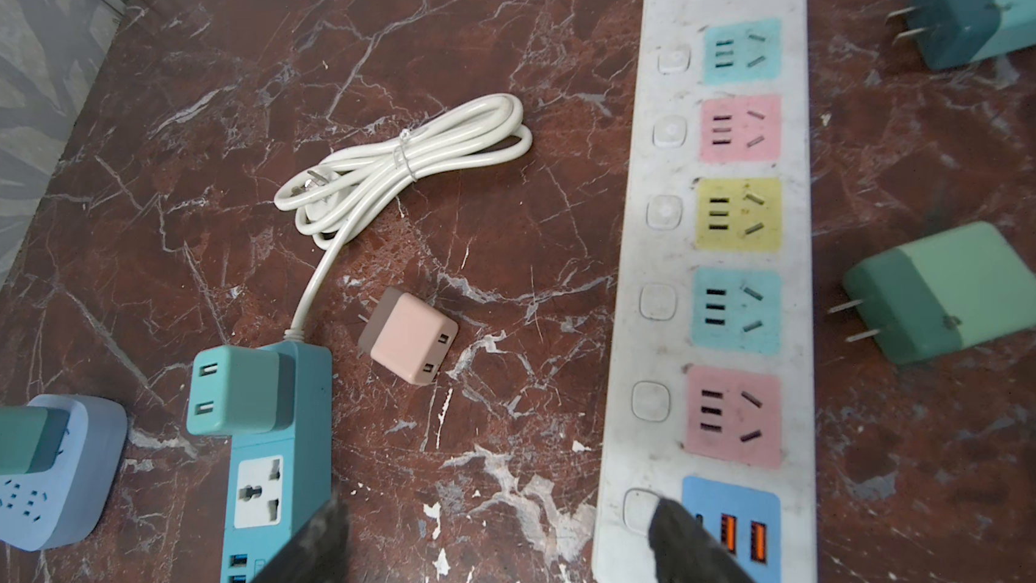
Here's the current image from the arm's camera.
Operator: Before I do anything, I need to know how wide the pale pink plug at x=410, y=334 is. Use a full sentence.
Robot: Width-wise, the pale pink plug at x=410, y=334 comes in at 4.9 cm.
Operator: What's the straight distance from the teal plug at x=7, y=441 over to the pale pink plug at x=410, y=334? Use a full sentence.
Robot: Measured in 3D, the distance from the teal plug at x=7, y=441 to the pale pink plug at x=410, y=334 is 30.0 cm.
